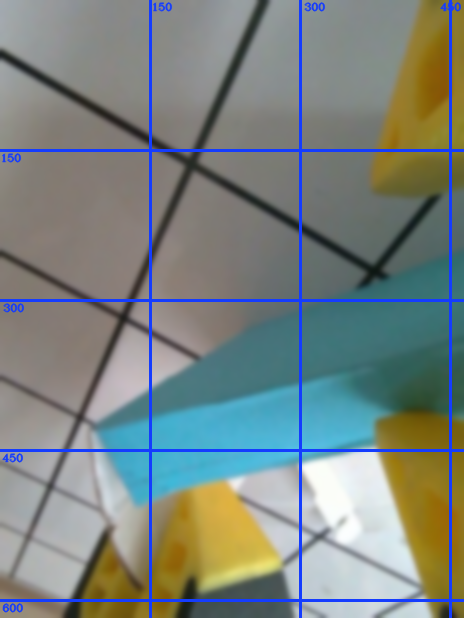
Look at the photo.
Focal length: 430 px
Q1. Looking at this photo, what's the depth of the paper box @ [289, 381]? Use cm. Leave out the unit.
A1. 9.9

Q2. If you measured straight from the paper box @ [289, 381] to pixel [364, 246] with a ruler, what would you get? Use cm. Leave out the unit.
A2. 12.1

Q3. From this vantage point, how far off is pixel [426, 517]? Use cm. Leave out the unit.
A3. 7.0

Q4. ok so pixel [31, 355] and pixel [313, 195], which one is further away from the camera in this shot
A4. pixel [31, 355]

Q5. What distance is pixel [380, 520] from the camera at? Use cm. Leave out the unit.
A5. 29.5

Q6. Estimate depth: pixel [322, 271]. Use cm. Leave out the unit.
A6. 20.9

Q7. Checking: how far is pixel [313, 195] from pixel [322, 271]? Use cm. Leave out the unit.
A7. 3.8

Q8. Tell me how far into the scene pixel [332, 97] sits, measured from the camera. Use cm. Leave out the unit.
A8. 17.1

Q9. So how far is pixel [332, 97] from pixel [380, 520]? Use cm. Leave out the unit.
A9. 27.5

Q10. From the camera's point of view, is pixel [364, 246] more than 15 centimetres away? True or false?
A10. True

